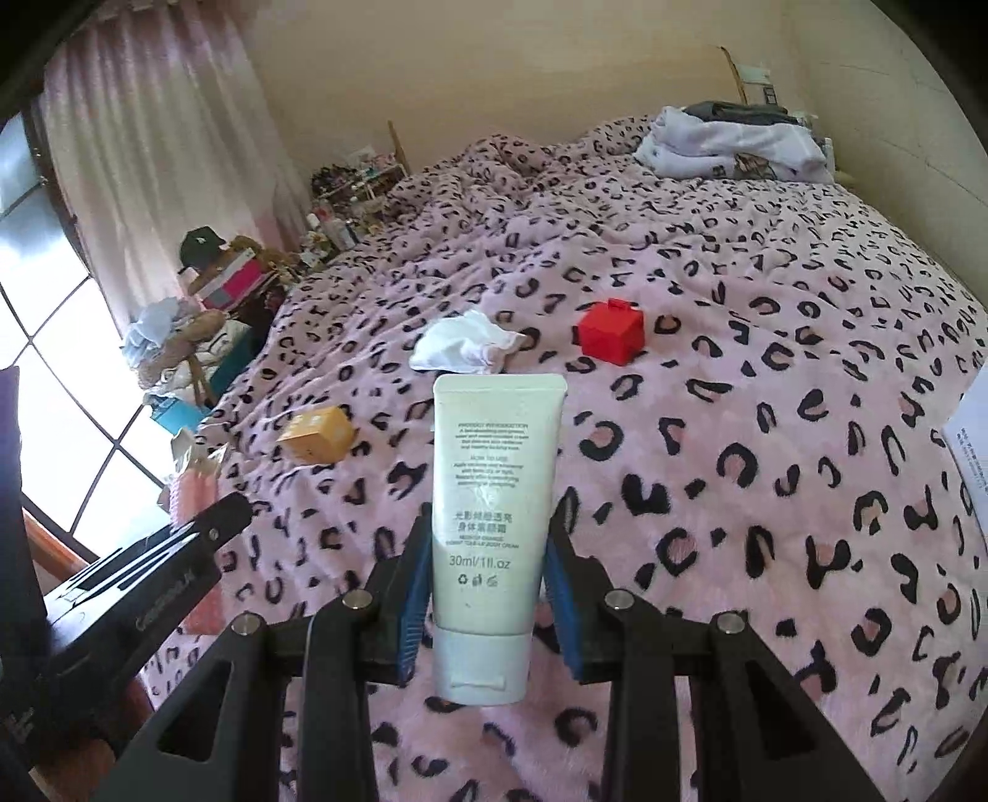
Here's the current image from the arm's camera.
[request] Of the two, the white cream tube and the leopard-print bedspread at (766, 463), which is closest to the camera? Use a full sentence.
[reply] Comparing the white cream tube and the leopard-print bedspread, the smaller distance from the camera belongs to the white cream tube.
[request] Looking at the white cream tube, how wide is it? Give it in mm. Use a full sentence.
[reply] The white cream tube is roughly 32 mm across.
